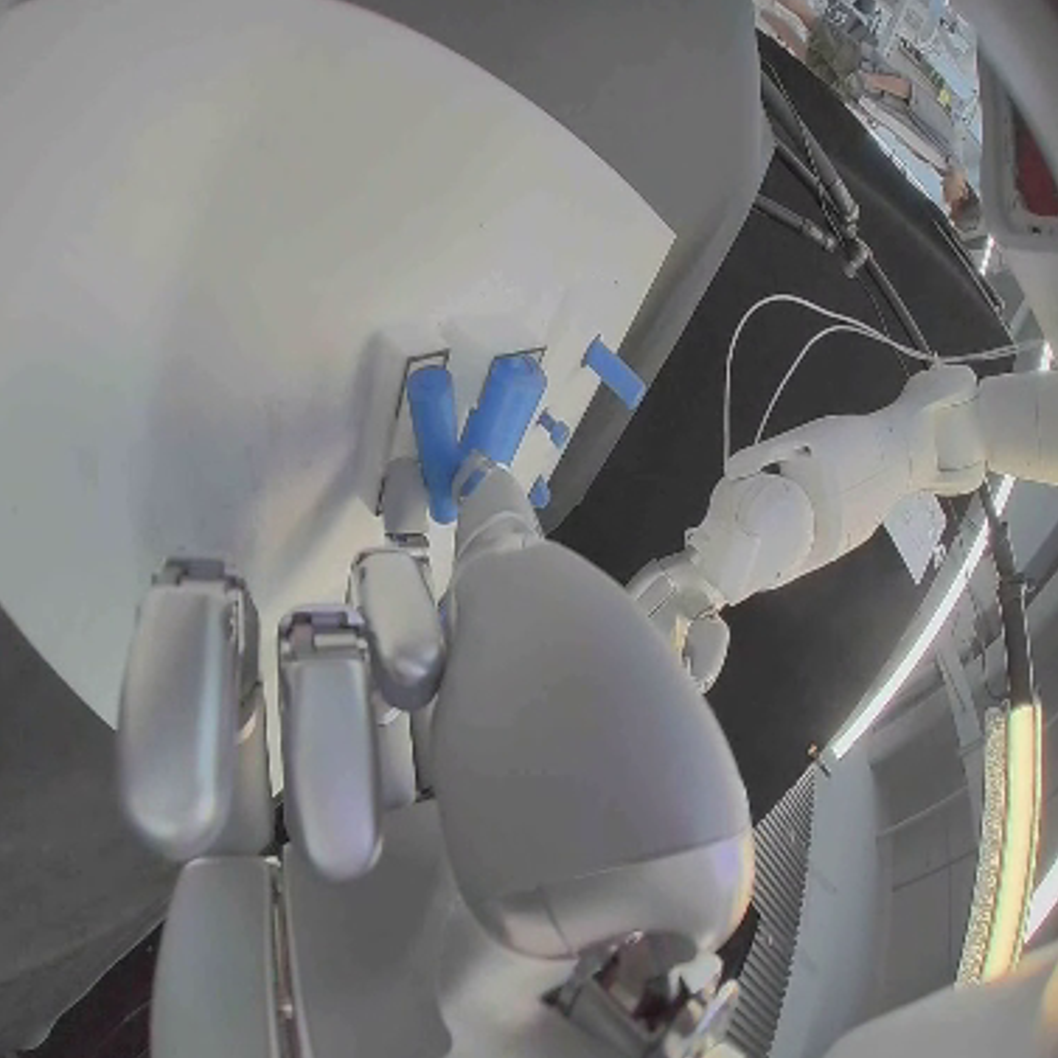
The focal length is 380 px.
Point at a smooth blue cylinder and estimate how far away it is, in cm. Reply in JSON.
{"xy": [512, 391], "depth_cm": 12.7}
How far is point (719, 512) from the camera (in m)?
0.313
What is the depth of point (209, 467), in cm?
7.9
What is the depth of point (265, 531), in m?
0.112
